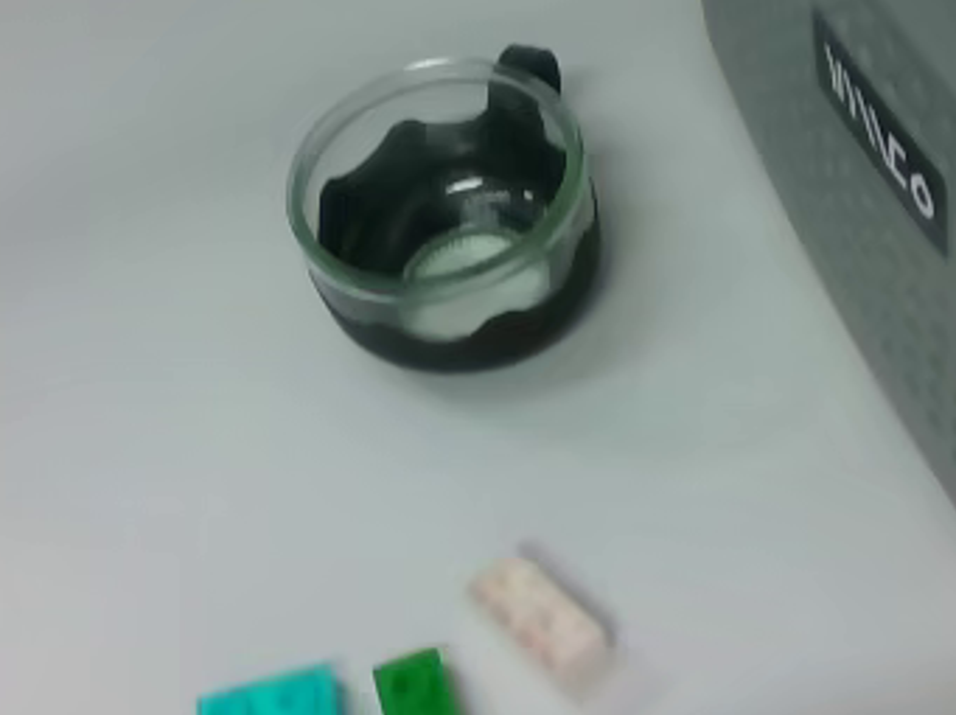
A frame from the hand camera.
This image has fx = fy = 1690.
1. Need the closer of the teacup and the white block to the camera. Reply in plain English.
When the teacup and the white block are compared by distance to the camera, the closer is the white block.
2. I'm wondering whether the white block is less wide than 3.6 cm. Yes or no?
yes
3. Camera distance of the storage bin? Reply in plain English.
From the lens, the storage bin is about 31.5 cm away.
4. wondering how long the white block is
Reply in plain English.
Measured end to end, the white block is approximately 3.6 cm.
